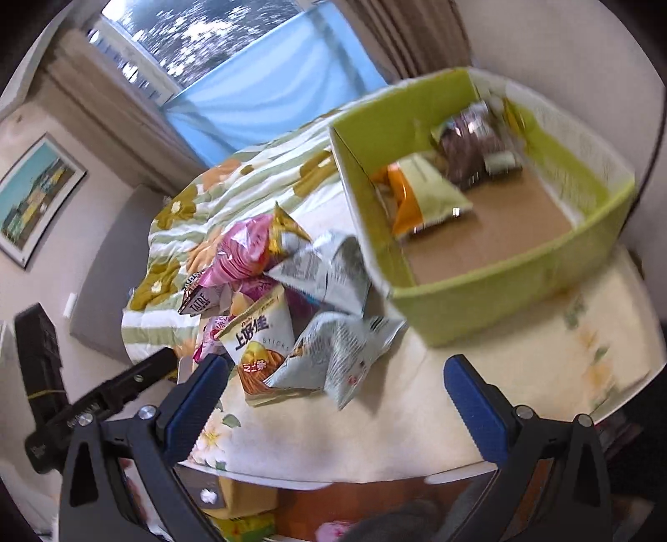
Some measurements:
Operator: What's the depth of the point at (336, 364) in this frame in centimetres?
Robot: From where the picture was taken, the point at (336, 364) is about 21.6 cm away.
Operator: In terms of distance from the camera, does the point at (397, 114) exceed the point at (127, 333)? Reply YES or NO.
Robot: NO
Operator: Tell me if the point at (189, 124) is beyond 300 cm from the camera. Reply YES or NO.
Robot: NO
